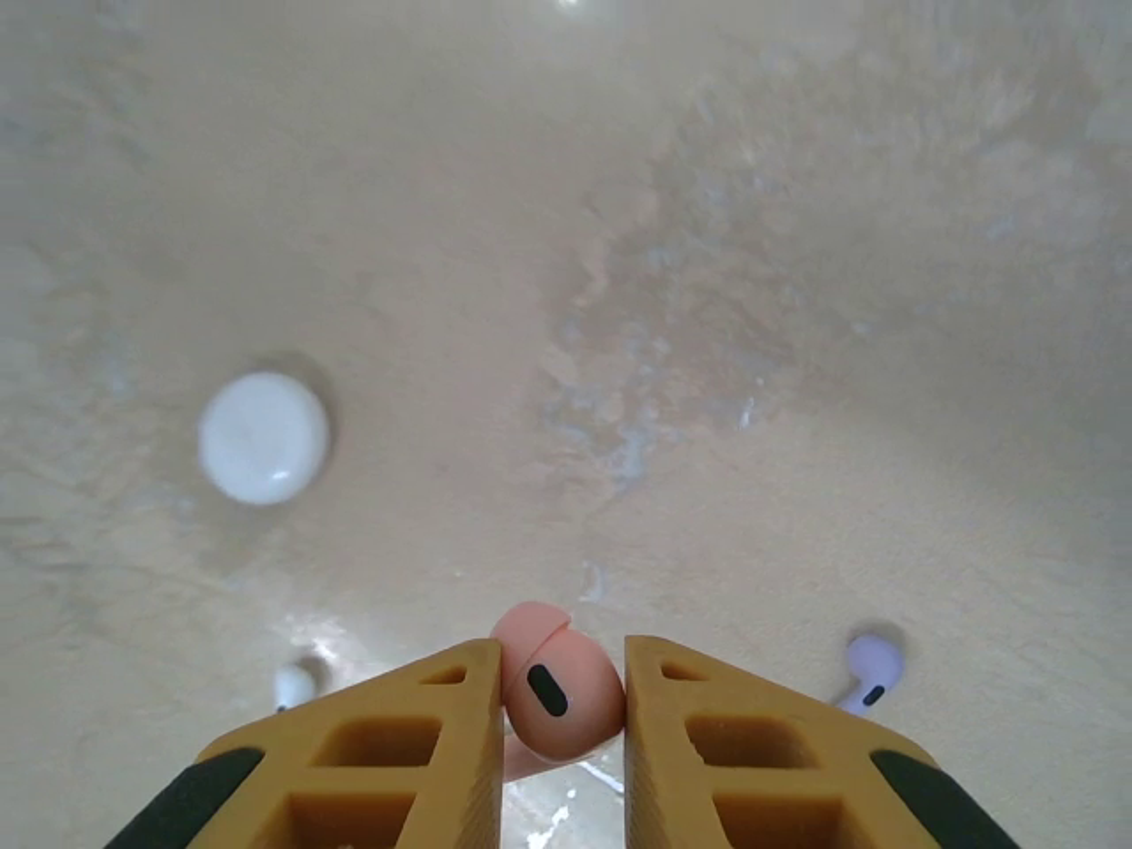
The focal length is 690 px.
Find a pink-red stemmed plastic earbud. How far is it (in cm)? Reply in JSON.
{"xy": [552, 692], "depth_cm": 8.2}
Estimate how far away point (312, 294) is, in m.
0.28
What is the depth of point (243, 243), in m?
0.29
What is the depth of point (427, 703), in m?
0.07
